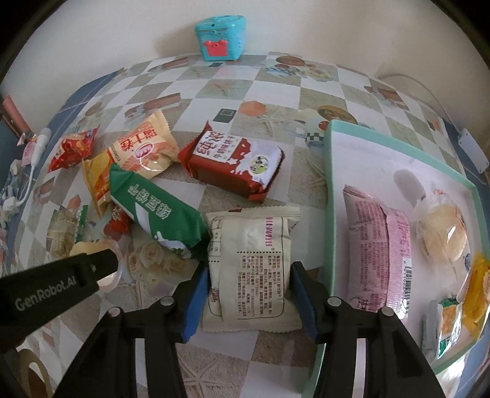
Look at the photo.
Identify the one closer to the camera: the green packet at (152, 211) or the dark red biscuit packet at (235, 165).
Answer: The green packet is in front.
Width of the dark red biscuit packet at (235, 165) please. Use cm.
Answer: Looks like 4.4 centimetres.
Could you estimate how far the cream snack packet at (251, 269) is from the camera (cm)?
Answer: The depth is 10.8 centimetres.
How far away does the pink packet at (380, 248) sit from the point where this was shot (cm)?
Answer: Around 9.0 centimetres.
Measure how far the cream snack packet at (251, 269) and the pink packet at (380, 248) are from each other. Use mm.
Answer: 79 millimetres
